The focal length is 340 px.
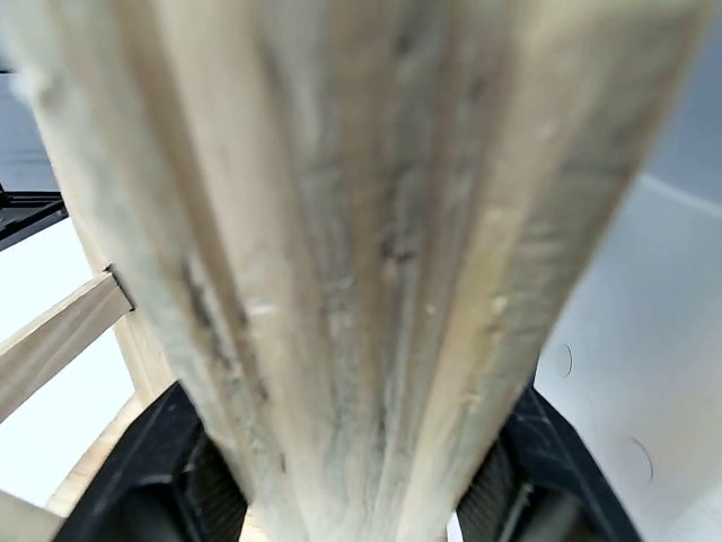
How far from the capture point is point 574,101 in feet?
0.122

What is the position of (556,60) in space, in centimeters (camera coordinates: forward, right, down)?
(3.6, 2.1, -2.5)

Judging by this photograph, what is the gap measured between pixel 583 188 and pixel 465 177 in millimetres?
14

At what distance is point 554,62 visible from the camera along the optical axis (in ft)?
0.119

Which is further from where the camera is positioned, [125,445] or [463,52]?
[125,445]

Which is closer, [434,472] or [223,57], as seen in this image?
[223,57]

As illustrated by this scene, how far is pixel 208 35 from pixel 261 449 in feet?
0.196

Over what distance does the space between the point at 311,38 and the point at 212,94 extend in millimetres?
12

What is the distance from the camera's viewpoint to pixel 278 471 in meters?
0.063

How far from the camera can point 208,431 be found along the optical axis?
0.060m

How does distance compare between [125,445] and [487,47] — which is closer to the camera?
[487,47]

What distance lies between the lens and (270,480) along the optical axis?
0.064 meters

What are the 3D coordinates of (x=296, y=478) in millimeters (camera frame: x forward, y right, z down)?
(63, -12, 34)

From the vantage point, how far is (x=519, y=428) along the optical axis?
60mm

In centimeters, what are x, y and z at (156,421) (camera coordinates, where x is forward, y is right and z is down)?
(6.1, -3.7, 2.2)

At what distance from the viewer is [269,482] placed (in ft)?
0.212

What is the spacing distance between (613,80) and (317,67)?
0.032 meters

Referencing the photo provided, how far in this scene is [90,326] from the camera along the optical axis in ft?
0.519

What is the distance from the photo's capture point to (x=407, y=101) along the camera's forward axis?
0.037 metres

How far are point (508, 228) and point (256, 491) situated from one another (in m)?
0.065
